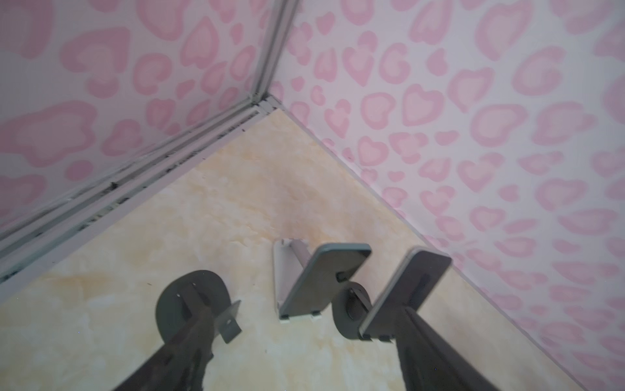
Measured from the camera, the farther of the spot at x=486, y=161 and the spot at x=357, y=184 is the spot at x=357, y=184.
Measured from the camera, the farther of the spot at x=146, y=104 and the spot at x=215, y=151 is the spot at x=215, y=151.
Measured from the camera, the farther of the spot at x=492, y=191 and the spot at x=402, y=226 is the spot at x=402, y=226.
The spot at x=260, y=313 is at a depth of 12.0 inches.
